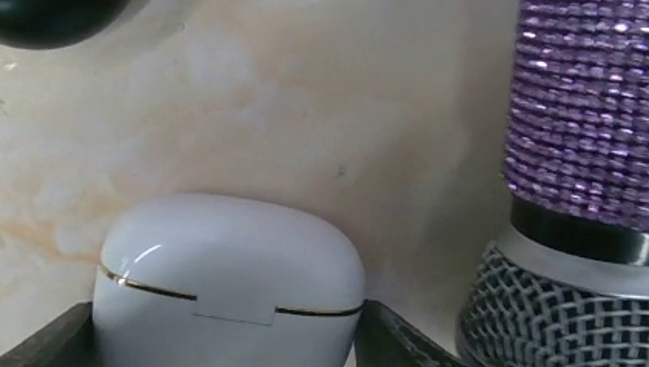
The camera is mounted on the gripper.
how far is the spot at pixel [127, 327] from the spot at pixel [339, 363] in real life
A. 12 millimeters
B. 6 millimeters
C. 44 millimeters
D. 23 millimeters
C.
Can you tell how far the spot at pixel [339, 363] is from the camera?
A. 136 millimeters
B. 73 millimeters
A.
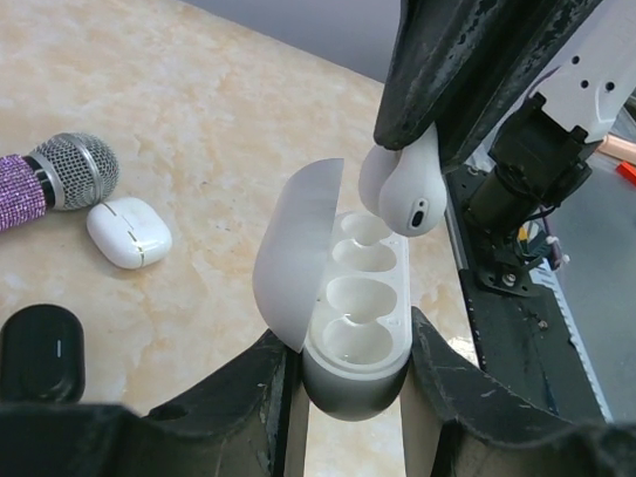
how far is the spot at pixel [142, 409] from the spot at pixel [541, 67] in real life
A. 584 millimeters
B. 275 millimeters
B.
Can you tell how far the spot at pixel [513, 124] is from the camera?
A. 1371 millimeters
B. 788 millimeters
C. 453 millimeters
C.
